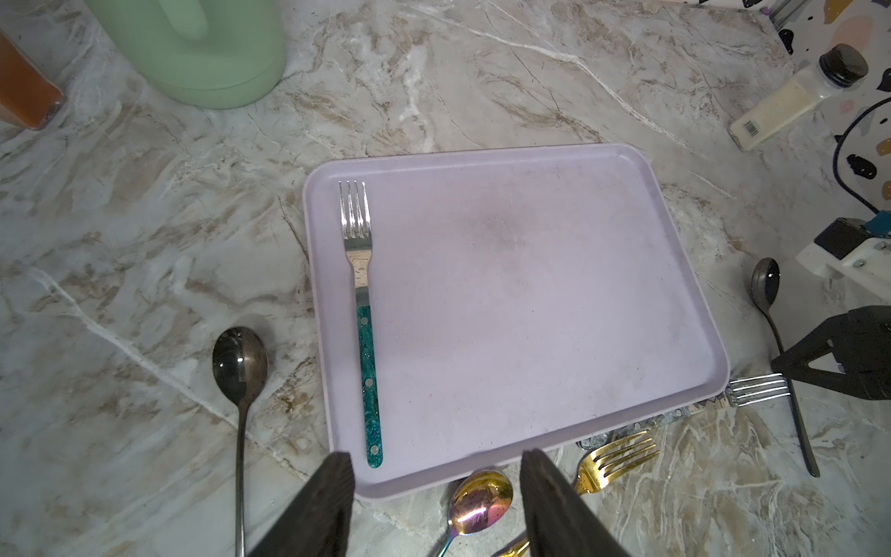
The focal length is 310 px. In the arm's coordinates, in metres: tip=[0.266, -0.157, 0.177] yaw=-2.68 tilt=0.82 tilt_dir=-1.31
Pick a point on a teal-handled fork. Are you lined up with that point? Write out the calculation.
Teal-handled fork: pixel (354, 200)
Where the gripper would land if it went straight down: (398, 425)
Gap right in the image ≈ -0.049 m
Gap up in the image ≈ 0.180 m
Image right, in the arm's axes = (cos(yaw), sin(yaw)) = (cos(-2.68), sin(-2.68)) = (-0.895, -0.445)
Image up, in the arm's axes = (-sin(yaw), cos(yaw)) = (0.445, -0.895)
Move = gap right * image right + gap up * image up = -0.049 * (-0.895, -0.445) + 0.180 * (0.445, -0.895) = (0.124, -0.139) m
Goal = tip + move = (0.266, -0.157) + (0.124, -0.139) = (0.390, -0.296) m
Length of the move = sqrt(0.124^2 + (-0.139)^2) = 0.186 m
Lined up (within 0.02 m)? 0.186 >= 0.02, so no
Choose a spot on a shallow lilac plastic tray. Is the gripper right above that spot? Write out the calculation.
Shallow lilac plastic tray: pixel (545, 333)
Where the gripper would land if it went straight down: (398, 425)
Gap right in the image ≈ 0.133 m
Gap up in the image ≈ 0.071 m
Image right, in the arm's axes = (cos(yaw), sin(yaw)) = (cos(-2.68), sin(-2.68)) = (-0.895, -0.445)
Image up, in the arm's axes = (-sin(yaw), cos(yaw)) = (0.445, -0.895)
Move = gap right * image right + gap up * image up = 0.133 * (-0.895, -0.445) + 0.071 * (0.445, -0.895) = (-0.087, -0.123) m
Goal = tip + move = (0.266, -0.157) + (-0.087, -0.123) = (0.179, -0.280) m
Length of the move = sqrt((-0.087)^2 + (-0.123)^2) = 0.151 m
Lined up (within 0.02 m)? 0.151 >= 0.02, so no
